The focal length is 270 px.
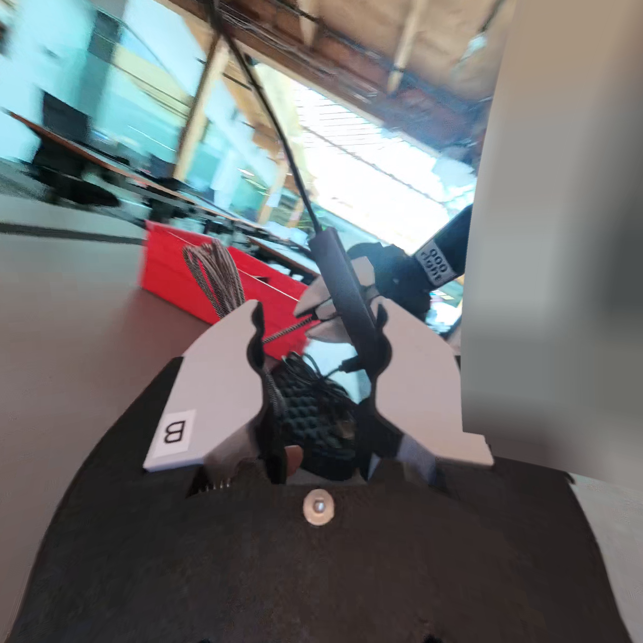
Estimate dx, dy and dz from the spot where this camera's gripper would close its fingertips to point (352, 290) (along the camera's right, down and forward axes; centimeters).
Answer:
(2.0, -1.0, 2.6)

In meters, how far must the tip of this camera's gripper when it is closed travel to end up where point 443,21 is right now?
4.17

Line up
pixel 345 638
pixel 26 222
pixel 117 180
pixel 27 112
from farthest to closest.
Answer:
pixel 27 112, pixel 117 180, pixel 26 222, pixel 345 638

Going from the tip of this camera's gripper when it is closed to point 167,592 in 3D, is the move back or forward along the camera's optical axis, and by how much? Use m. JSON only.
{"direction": "back", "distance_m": 0.104}

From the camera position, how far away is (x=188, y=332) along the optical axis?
1.220 ft

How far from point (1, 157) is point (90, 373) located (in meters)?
5.80

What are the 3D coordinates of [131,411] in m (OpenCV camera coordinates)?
(-0.051, 0.024, 0.072)

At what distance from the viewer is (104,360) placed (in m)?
0.25

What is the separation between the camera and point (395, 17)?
9.656 ft

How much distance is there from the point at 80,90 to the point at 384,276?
6.32 metres

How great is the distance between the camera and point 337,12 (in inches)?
127.52

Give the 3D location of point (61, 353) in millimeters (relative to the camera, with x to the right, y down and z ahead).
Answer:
(-225, 27, 234)

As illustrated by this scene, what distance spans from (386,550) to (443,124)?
16.121 ft

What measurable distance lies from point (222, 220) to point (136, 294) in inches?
160.48

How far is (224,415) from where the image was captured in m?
0.07

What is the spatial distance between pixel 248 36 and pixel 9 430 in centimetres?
539.5

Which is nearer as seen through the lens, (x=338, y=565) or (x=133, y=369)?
(x=338, y=565)

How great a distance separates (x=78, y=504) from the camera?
53 mm

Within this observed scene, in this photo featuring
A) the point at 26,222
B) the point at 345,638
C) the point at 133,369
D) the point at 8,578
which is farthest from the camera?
the point at 26,222

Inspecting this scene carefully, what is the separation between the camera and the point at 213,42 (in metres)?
3.73

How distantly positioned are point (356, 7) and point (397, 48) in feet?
2.05

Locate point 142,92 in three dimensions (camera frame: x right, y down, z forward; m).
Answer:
(-2.975, -3.799, 4.484)

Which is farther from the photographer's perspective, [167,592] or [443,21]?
[443,21]

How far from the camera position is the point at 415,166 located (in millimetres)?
4892

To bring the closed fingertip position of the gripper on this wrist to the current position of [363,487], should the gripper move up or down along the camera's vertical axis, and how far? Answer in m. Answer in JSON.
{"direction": "down", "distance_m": 0.042}

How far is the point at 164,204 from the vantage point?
119.79 inches

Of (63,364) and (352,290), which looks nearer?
(352,290)
